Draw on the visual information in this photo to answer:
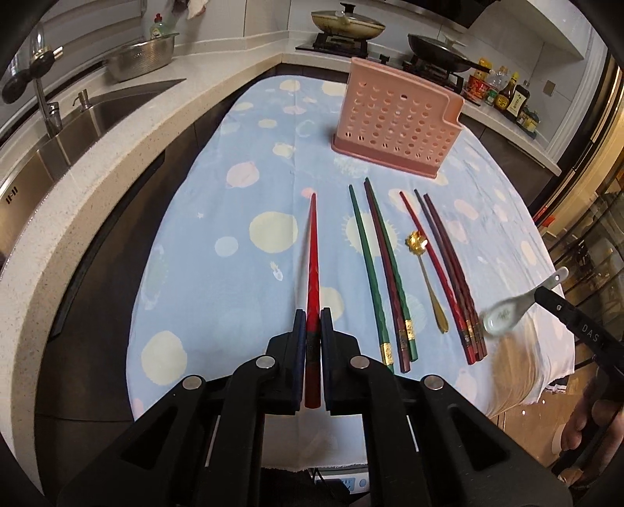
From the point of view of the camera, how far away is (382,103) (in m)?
0.27

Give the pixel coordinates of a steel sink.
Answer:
(78,121)

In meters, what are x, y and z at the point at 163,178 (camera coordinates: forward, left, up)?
(0.299, 0.224, 0.113)

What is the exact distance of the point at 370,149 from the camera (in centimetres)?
33.1

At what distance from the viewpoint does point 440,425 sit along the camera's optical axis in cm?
4.1

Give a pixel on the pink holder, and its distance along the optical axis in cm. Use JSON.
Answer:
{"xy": [397, 124], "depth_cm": 28.8}

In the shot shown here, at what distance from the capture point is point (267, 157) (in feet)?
1.01

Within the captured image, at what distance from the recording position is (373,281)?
22.6 centimetres

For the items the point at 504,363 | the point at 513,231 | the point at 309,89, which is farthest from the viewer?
the point at 309,89

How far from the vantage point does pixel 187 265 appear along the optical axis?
209 millimetres

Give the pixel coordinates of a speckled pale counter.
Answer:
(116, 144)

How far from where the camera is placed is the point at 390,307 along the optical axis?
0.22 metres

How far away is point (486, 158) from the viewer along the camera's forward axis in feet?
1.60

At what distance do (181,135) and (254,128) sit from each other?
0.12 metres

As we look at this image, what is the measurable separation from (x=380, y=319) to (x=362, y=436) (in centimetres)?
10.7

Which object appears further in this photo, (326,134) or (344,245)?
(326,134)

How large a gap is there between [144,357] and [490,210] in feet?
1.74

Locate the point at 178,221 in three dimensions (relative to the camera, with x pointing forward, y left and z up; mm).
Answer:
(236, 150, 35)

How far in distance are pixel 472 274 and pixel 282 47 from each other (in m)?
0.96

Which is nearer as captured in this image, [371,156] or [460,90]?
[371,156]
